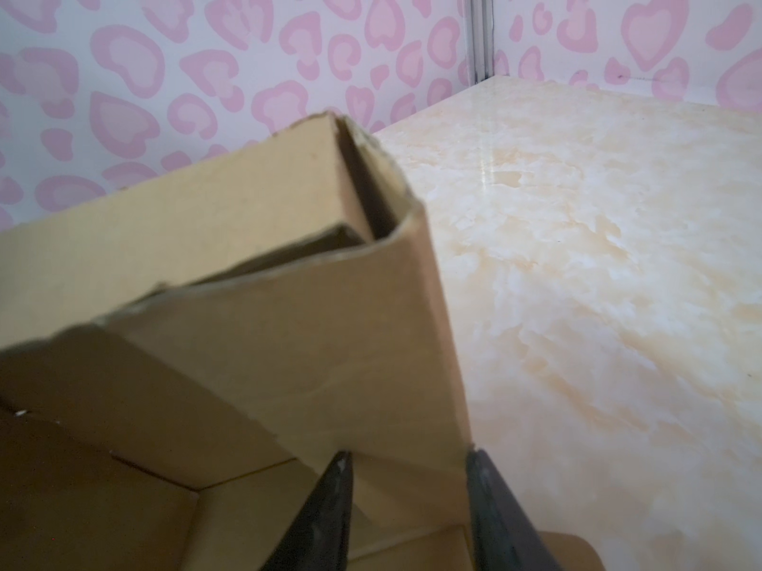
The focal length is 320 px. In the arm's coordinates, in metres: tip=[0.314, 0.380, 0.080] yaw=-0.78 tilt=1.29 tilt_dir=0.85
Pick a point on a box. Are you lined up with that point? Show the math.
Box: pixel (103, 465)
Going straight down, the gripper lands at: (441, 525)
Error right in the image ~ -0.138 m
Error up in the image ~ 0.016 m
Image right, in the arm's axes = (cos(yaw), sin(yaw)) = (cos(-0.78), sin(-0.78)) = (0.711, -0.703)
Image up, in the arm's axes = (-sin(yaw), cos(yaw)) = (0.703, 0.711)
Move = error right * image right + error up * image up = -0.138 * (0.711, -0.703) + 0.016 * (0.703, 0.711) = (-0.087, 0.108) m
Target = tip + move = (0.314, 0.380) + (-0.087, 0.108) = (0.227, 0.488) m
Distance to move = sqrt((-0.087)**2 + 0.108**2) = 0.139 m
Lined up (within 0.02 m)? 0.139 >= 0.02, so no
